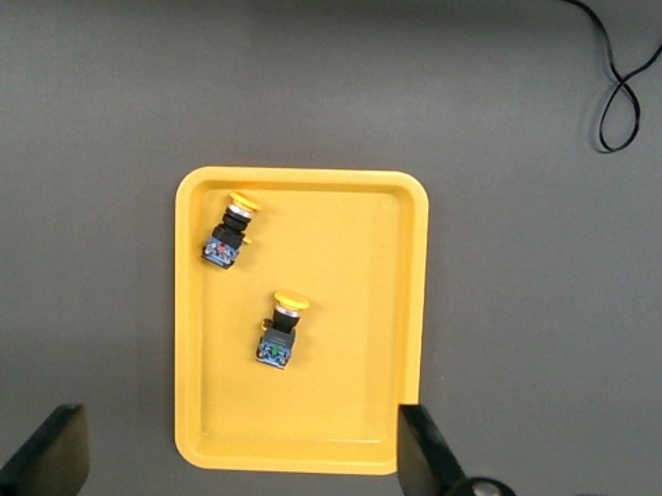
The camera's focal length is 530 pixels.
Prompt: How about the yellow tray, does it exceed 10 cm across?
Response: Yes

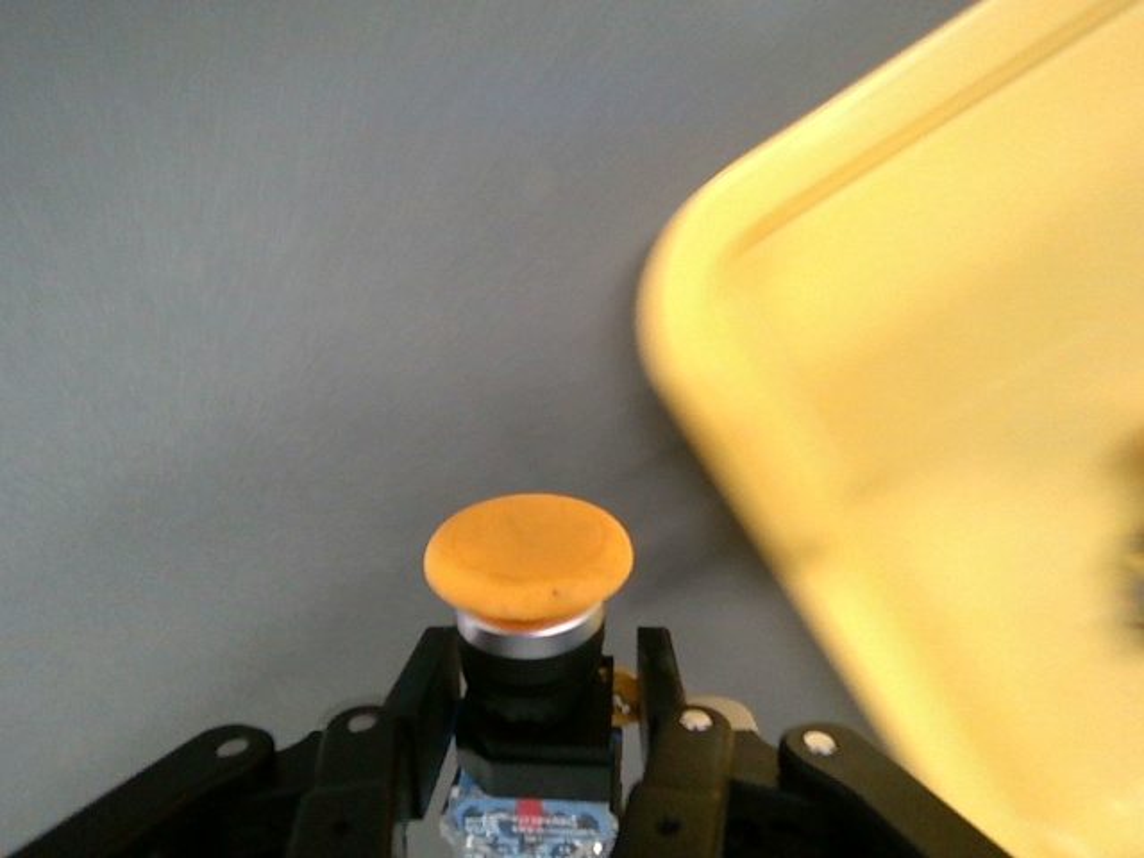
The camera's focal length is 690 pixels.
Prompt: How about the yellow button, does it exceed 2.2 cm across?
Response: Yes

